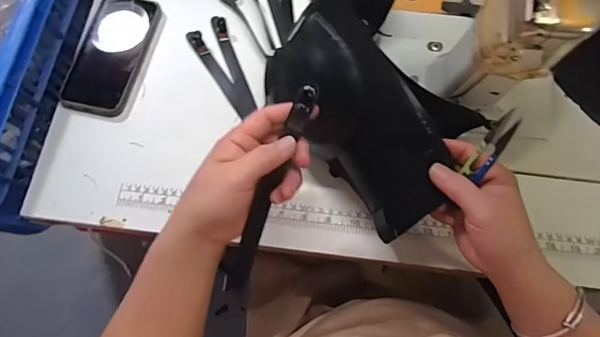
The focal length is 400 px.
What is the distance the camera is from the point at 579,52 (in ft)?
1.656

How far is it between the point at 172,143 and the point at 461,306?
440 mm

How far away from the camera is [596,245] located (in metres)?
0.403

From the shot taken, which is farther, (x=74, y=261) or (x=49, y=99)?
(x=74, y=261)

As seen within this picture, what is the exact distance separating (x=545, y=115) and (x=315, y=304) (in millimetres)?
350

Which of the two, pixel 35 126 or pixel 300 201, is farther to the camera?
pixel 35 126

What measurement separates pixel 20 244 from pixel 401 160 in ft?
3.885

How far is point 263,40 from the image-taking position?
49.5 centimetres

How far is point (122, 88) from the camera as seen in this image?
0.481m

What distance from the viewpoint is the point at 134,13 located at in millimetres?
508

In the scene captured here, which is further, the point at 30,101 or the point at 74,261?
the point at 74,261

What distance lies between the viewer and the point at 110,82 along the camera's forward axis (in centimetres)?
48.0

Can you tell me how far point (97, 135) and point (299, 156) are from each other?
0.270m

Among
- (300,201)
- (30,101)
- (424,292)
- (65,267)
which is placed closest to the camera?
(300,201)

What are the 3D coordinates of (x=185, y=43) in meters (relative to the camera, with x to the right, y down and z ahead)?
(-0.139, -0.152, 0.498)

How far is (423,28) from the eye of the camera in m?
0.462

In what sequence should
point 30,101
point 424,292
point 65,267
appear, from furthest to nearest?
point 65,267, point 424,292, point 30,101

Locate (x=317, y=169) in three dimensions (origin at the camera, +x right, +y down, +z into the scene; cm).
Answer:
(2.0, 0.2, 43.9)

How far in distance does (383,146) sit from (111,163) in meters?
0.301

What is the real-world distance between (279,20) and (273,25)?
0.50 inches

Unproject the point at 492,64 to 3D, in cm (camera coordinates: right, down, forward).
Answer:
(16.2, -8.8, 33.6)

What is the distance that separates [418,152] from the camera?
34.0 centimetres

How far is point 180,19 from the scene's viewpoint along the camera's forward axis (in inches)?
19.95
